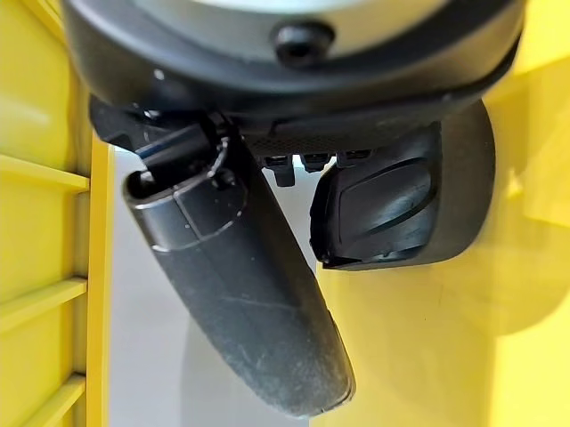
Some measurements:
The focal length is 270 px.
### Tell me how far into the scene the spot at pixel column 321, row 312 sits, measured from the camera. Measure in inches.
2.8 inches

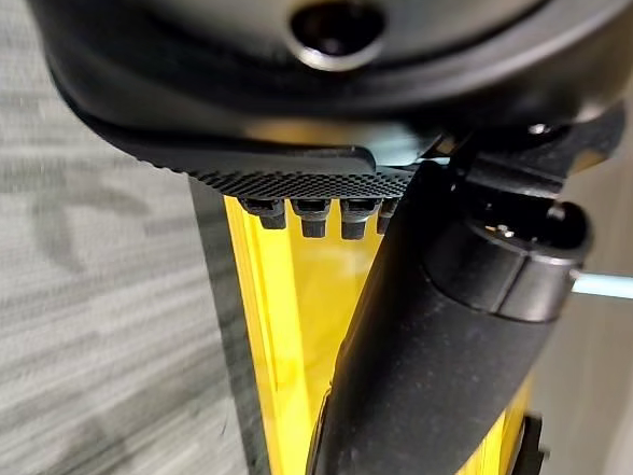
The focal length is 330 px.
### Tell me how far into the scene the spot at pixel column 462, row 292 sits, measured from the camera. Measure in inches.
2.3 inches

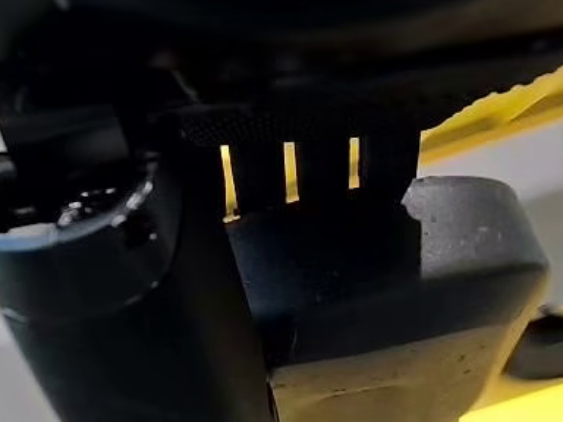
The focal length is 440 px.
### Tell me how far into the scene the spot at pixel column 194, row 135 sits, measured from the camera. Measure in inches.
2.6 inches

